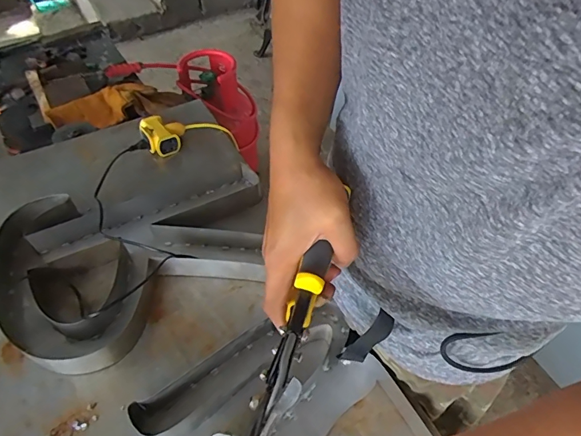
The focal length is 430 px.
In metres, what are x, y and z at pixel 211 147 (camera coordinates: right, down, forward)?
(-0.165, -0.147, 0.917)

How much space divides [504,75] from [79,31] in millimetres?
1698

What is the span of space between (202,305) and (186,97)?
0.92 m

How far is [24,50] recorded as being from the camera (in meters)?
1.47

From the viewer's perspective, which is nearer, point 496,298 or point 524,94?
point 524,94

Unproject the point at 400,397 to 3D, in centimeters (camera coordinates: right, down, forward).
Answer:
(15.3, 24.9, 59.3)

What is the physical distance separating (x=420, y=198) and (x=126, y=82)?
130.4 cm

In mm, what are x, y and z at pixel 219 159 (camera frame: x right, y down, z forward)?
(-144, -120, 894)

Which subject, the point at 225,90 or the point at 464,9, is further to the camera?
the point at 225,90

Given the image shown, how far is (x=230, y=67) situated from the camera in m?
1.54

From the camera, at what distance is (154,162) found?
90.6 cm

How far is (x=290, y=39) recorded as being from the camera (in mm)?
389

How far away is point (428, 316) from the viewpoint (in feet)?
1.27

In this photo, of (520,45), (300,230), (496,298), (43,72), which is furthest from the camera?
(43,72)

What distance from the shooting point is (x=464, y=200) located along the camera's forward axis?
25.1 centimetres

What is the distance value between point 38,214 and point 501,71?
76.7 centimetres

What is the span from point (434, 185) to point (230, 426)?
0.47 m

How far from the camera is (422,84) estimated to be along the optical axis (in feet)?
0.81

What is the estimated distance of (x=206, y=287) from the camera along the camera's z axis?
72.5cm

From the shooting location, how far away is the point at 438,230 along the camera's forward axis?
28.4cm

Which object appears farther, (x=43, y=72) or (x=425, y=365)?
(x=43, y=72)

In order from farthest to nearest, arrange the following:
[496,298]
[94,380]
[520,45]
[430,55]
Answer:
[94,380]
[496,298]
[430,55]
[520,45]

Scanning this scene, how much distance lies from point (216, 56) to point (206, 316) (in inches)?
45.59
